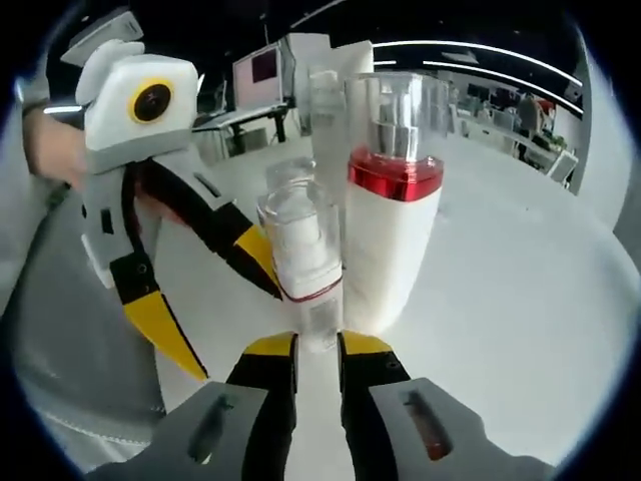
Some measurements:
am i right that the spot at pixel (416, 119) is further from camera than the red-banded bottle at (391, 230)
no
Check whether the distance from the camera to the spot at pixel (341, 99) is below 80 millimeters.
no
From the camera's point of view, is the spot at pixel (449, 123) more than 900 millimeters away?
yes
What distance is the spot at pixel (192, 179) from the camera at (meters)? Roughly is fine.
roughly 0.12 meters
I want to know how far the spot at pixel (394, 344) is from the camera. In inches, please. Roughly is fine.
roughly 6 inches
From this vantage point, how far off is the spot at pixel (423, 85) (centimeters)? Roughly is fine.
roughly 5 centimeters
